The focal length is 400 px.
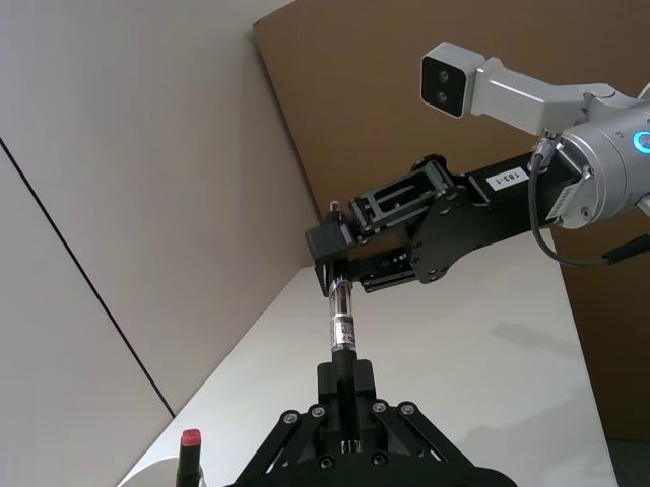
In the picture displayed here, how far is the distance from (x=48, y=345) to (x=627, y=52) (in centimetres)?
88.5

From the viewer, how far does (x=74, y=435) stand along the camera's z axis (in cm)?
43.4

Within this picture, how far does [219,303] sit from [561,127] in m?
0.548

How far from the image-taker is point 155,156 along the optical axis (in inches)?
23.06

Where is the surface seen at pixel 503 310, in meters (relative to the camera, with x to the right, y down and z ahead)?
(0.250, 0.104, 0.562)

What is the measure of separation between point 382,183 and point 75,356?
63.1cm

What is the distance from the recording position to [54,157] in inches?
18.02

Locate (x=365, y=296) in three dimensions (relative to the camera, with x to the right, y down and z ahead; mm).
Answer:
(69, 105, 712)

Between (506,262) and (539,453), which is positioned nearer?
(539,453)

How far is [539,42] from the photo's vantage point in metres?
0.646

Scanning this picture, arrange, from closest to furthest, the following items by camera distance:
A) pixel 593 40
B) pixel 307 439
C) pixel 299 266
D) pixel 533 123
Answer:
1. pixel 307 439
2. pixel 533 123
3. pixel 593 40
4. pixel 299 266

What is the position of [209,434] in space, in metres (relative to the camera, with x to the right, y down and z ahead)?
(-0.144, 0.245, 0.493)

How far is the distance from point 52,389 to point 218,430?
0.191 m

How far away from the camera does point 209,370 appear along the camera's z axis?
2.025 ft

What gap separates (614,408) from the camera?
0.910 meters

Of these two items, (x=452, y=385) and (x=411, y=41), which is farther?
(x=411, y=41)

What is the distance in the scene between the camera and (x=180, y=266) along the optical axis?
59.9 cm

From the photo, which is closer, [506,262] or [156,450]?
[156,450]

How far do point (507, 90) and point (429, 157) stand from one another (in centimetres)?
12.1

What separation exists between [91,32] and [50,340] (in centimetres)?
38.8

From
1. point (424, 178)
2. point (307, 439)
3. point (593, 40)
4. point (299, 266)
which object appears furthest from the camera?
point (299, 266)

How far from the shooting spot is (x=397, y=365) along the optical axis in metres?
0.513

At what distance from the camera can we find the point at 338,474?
0.372 ft
